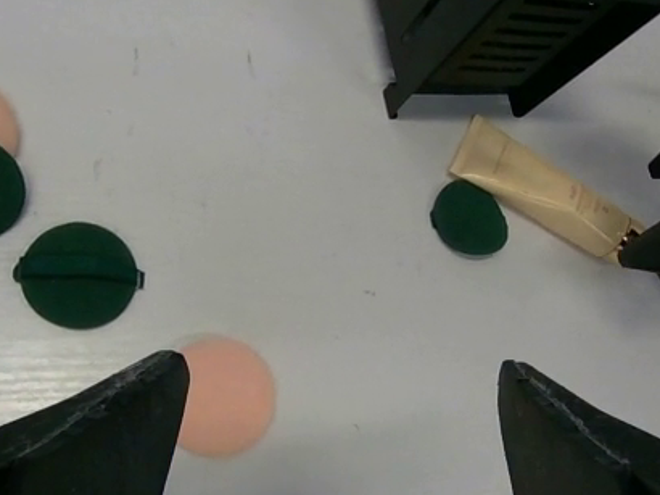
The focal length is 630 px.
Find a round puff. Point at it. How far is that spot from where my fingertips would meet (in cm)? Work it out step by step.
Where the fingertips would meet: pixel (337, 371), depth ≈ 14.9 cm
Round puff: pixel (226, 394), depth ≈ 32.5 cm
Forward = object depth − fingertip depth = 32.5 − 14.9 = 17.6 cm
Right of the fingertips ≈ -6.5 cm
Down from the fingertips ≈ 3.1 cm
Straight-line distance = √(forward² + right² + down²) = √(17.6² + (-6.5)² + 3.1²) = 19.0 cm
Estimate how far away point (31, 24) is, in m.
0.328
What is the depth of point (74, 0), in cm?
34.0
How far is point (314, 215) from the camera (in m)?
0.369
